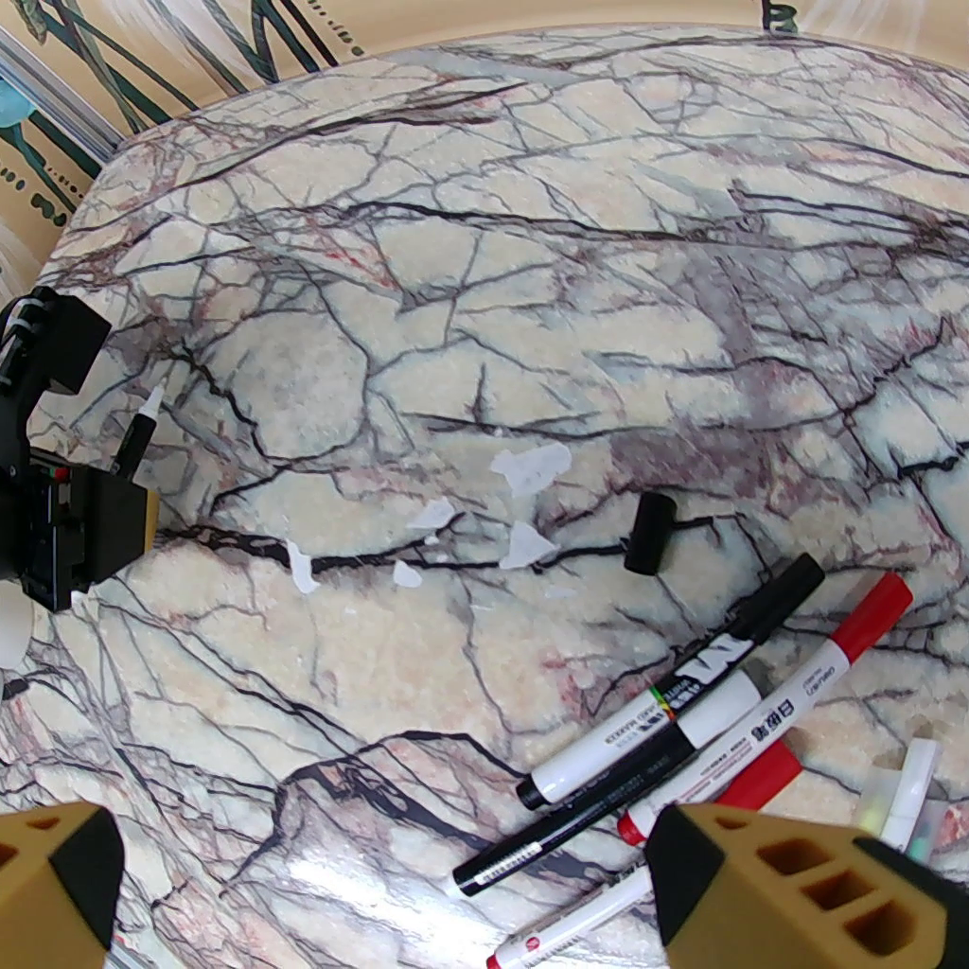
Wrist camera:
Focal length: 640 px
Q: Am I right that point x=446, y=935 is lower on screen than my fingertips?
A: Yes.
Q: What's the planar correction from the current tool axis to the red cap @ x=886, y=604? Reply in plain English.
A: To center the red cap @ x=886, y=604 on the tool axis, the gripper moves 0.182 m to the right and 0.034 m down.
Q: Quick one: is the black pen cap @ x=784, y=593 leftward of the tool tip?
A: No
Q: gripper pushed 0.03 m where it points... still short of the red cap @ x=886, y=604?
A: Yes
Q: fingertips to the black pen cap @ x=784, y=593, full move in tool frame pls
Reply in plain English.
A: The hand-frame displacement from the fingertips to the black pen cap @ x=784, y=593 is 0.144 m to the right, 0.041 m down and 0.103 m forward.
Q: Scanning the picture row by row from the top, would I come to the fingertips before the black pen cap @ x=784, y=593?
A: No.
